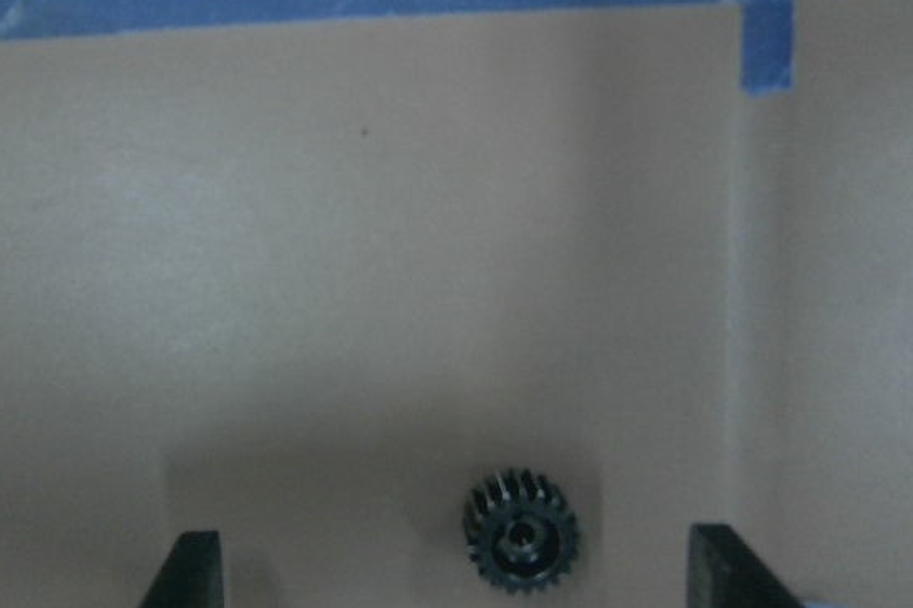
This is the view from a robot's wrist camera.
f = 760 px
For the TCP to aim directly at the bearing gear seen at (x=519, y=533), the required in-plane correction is 13 millimetres right and 6 millimetres up.
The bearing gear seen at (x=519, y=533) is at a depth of 151 millimetres.
